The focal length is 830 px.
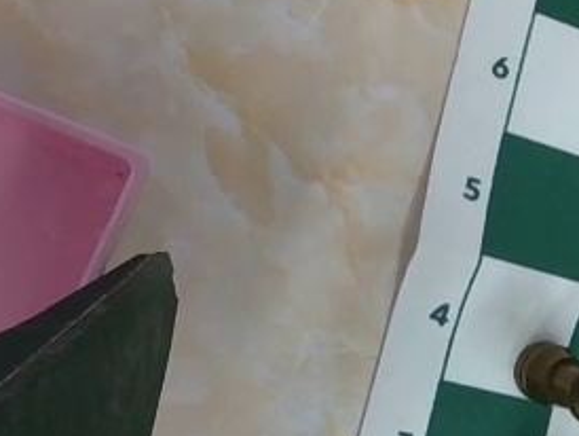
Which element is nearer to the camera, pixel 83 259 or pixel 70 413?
pixel 70 413

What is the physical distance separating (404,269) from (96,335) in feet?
0.42

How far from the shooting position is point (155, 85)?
0.712 ft

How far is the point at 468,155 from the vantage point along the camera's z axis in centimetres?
23.4

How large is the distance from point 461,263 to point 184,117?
3.43 inches

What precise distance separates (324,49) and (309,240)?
0.05 m

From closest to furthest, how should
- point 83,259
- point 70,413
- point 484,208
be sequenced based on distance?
1. point 70,413
2. point 83,259
3. point 484,208

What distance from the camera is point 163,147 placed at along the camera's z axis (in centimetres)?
21.8

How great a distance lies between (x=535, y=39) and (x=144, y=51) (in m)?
0.11

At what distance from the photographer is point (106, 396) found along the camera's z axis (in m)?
0.12

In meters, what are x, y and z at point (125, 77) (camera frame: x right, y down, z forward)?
(-0.042, -0.036, 0.216)

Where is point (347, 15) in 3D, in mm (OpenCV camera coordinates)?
(16, -56, 227)

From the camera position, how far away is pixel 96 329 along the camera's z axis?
11.5cm

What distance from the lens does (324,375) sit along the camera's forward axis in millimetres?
226

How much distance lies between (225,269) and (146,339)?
0.08 metres

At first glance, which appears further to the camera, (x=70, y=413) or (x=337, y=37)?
(x=337, y=37)

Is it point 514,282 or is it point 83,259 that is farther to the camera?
point 514,282

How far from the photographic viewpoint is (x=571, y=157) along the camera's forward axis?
0.787ft

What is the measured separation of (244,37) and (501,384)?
0.400ft

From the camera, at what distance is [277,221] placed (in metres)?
0.22

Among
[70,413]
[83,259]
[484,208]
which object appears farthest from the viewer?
[484,208]

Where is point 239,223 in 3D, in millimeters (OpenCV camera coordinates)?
(-13, 1, 221)

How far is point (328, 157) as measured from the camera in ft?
0.74
